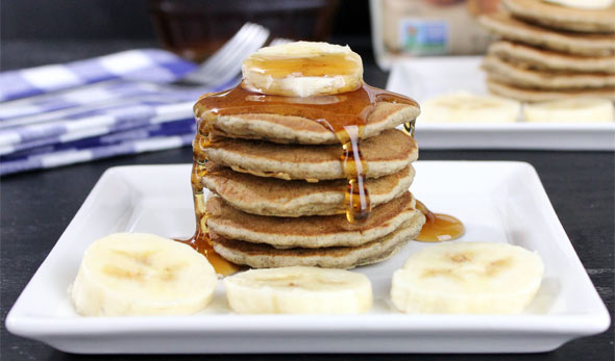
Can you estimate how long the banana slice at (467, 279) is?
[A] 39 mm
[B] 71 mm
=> [A]
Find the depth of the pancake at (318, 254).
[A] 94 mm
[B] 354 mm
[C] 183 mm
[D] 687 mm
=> [B]
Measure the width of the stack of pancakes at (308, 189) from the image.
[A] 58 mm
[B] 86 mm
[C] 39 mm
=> [A]
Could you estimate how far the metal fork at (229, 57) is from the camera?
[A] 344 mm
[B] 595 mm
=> [B]
